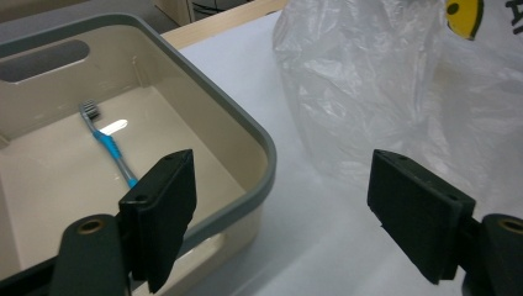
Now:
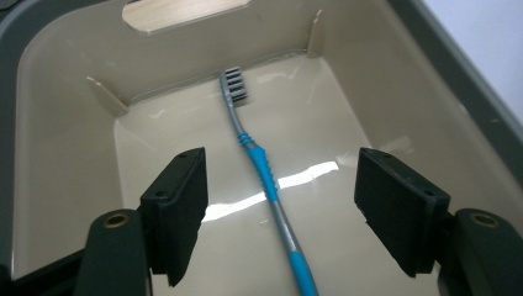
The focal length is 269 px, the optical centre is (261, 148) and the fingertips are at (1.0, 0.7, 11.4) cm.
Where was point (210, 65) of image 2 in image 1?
[72, 102]
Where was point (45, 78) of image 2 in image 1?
out of view
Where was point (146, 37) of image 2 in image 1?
[15, 87]
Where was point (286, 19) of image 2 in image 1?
[116, 65]
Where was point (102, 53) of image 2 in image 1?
out of view
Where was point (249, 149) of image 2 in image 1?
[101, 138]
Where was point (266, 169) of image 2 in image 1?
[112, 146]
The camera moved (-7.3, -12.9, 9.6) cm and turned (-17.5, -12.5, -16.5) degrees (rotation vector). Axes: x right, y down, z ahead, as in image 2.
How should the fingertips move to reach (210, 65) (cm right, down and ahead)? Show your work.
In image 1: (72, 102)
Lens distortion: small
Corrected for the turn = (72, 102) rotated by (17.5, 12.5, 16.5) degrees = (163, -25)
Shift in y = -25 − 65 = -90 px
Pixels from centre = -25 − 148 = -173 px
Depth = (focal length × move down − pixels from centre × move ahead) ÷ shift = (269 × (-12.9) − (-173) × 9.6) ÷ (-90) = (-3470.1 − (-1660.8)) ÷ (-90) = -1809.3 ÷ (-90) = 20.1 cm
Right of the camera = (x − centre x) × depth ÷ focal length = (210 − 261) × 20.1 ÷ 269 = -3.8 cm
Down from the camera = (y − centre y) × depth ÷ focal length = (65 − 148) × 20.1 ÷ 269 = -6.2 cm
From the fingertips = (right, down, depth) − fingertips = (-3.8, -6.2, 20.1) − (1.0, 0.7, 11.4) = (-4.8, -6.9, 8.7) cm
If I closed now, would that point be between the fingertips? no
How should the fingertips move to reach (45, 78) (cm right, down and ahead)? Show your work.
In image 1: out of view, so can't triangulate
Estimated depth ≈ 14.2 cm
Right of the camera ≈ -11.6 cm
Down from the camera ≈ -3.7 cm
From the fingertips = (right, down, depth) − fingertips = (-11.6, -3.7, 14.2) − (1.0, 0.7, 11.4) = (-12.6, -4.4, 2.8) cm
If I closed now, would that point be between the fingertips? no
